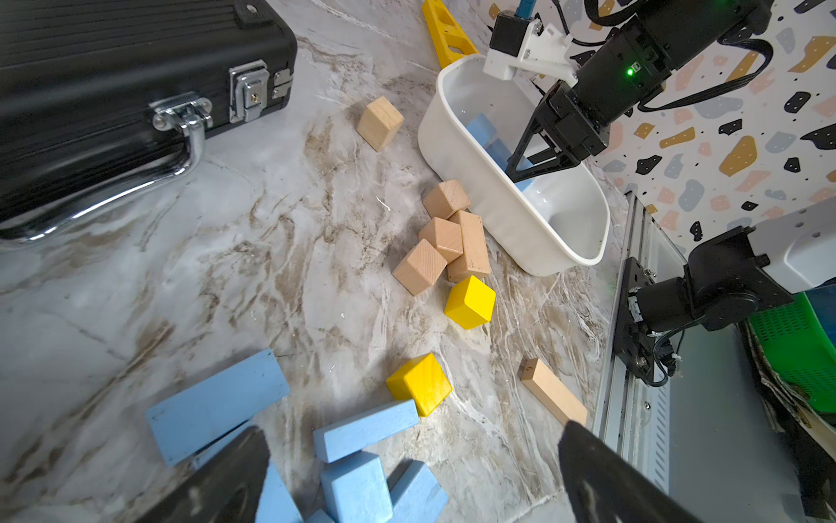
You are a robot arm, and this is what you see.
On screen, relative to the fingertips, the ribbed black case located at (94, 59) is higher.
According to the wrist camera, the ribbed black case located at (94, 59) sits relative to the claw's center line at 11.0 centimetres up.
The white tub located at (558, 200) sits 40.1 centimetres from the gripper's fingertips.
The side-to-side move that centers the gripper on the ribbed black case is 15.1 centimetres to the left.
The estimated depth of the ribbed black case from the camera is 13.9 centimetres.
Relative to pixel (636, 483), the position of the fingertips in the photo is higher.
